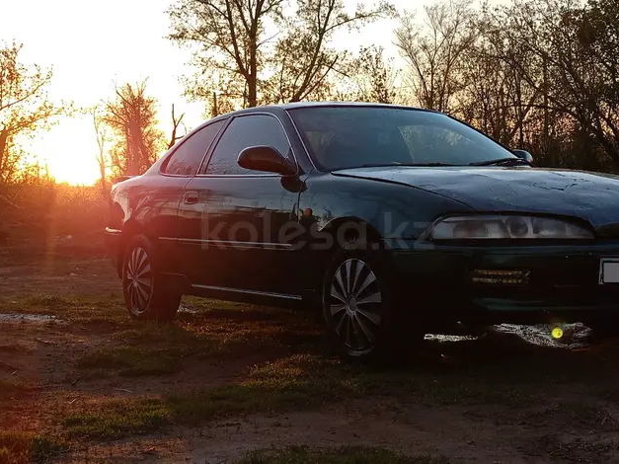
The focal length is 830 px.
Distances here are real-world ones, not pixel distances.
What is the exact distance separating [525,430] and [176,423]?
4.79ft

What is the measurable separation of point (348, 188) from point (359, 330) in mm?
804

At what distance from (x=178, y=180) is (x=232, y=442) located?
3.41m

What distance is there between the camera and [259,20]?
4166cm

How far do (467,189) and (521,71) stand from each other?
27.2 m

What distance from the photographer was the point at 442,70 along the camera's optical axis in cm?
4274

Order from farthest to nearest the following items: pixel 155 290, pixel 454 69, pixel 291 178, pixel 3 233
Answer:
pixel 454 69, pixel 3 233, pixel 155 290, pixel 291 178

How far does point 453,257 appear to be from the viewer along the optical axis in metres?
4.11

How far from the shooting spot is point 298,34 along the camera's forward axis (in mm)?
42259

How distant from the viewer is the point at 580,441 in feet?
10.2

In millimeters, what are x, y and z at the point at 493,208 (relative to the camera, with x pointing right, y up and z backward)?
(913, 115, -4119)

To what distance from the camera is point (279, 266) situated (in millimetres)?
5198

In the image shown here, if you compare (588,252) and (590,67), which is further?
(590,67)

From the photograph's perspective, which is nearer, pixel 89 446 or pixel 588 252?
pixel 89 446

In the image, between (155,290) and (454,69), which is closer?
(155,290)

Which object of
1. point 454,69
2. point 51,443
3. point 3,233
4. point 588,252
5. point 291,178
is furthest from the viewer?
point 454,69

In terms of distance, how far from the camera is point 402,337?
4.38 m

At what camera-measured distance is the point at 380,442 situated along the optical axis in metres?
3.19

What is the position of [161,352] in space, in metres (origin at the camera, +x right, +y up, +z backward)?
(-0.96, -0.78, -5.39)

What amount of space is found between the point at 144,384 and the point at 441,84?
3872 centimetres

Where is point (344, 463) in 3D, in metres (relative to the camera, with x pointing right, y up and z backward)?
(0.12, -0.79, -2.85)

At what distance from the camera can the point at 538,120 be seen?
29908mm

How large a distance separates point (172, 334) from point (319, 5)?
129ft
